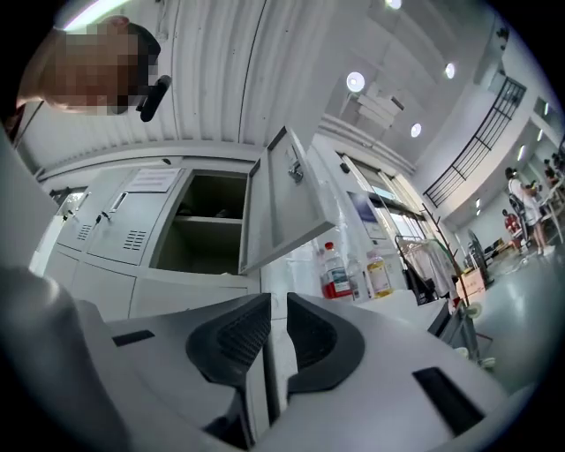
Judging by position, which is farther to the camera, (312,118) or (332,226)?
(312,118)

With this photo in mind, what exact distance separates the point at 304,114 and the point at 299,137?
218 mm

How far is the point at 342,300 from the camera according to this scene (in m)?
0.359

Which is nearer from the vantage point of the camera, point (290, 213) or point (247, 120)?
point (290, 213)

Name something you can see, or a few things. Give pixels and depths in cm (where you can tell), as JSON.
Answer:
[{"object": "red-labelled bottle", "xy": [335, 274], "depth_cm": 40.2}, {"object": "paper notice", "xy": [152, 181]}]

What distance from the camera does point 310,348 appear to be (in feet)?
0.231

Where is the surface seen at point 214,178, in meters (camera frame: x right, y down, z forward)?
(-0.284, -0.217, 0.532)

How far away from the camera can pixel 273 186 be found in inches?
13.31

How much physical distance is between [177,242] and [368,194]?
2.801 metres

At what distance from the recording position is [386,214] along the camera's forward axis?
2.116 metres

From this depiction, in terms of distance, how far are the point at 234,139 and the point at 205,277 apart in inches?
60.95

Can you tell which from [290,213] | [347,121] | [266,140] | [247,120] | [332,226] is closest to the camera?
[332,226]

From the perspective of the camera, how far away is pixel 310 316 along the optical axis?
75 mm

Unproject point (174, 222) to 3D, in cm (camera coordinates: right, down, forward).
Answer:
(-37.4, -2.2, 40.2)

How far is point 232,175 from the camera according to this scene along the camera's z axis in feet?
1.765

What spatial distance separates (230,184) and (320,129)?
3.412m

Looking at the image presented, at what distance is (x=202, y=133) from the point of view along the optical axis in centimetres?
117.4

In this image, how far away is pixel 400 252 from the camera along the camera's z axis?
3.909 feet
